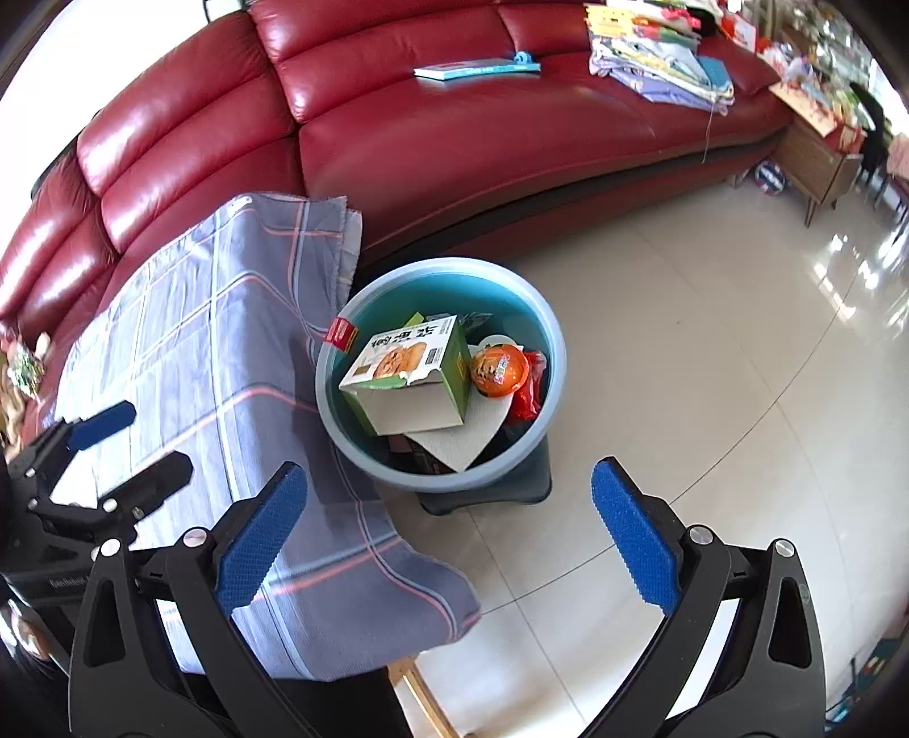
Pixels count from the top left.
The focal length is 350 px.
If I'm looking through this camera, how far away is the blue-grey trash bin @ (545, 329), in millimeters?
309
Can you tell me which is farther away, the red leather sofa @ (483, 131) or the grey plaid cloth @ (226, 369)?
red leather sofa
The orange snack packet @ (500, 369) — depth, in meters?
0.302
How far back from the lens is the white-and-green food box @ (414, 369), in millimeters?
271
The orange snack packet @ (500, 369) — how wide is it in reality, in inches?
2.2
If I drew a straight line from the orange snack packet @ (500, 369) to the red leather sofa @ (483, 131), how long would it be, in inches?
18.7
